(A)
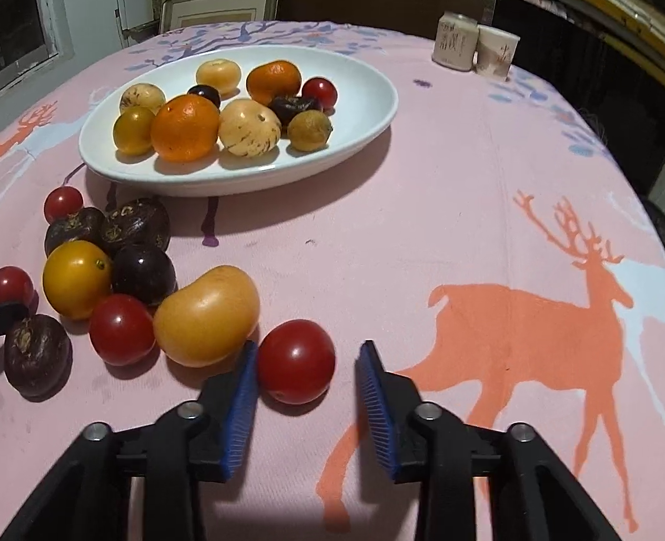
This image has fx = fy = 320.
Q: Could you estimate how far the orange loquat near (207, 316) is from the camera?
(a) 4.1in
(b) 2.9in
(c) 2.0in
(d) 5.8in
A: a
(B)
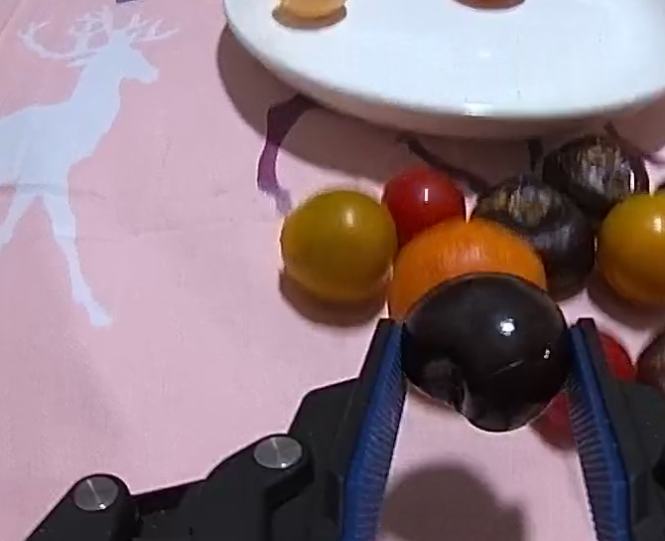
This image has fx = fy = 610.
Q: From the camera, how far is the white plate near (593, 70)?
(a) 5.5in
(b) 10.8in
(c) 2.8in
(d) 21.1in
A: b
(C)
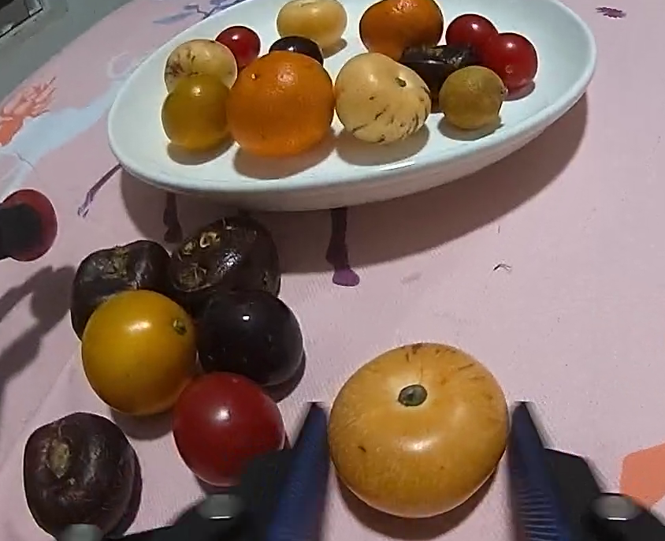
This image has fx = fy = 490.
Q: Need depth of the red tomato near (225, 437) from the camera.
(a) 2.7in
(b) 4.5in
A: b
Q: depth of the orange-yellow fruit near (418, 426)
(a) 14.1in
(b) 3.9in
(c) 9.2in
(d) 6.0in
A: b
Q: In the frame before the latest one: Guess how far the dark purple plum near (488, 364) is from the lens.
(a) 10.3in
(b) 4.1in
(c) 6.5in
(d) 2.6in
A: b
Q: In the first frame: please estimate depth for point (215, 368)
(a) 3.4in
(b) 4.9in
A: b
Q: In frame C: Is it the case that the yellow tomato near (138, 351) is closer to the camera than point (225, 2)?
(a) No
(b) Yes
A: b
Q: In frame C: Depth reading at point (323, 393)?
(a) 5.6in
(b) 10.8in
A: a
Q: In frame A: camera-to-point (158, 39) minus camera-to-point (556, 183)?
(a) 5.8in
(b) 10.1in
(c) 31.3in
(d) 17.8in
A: b
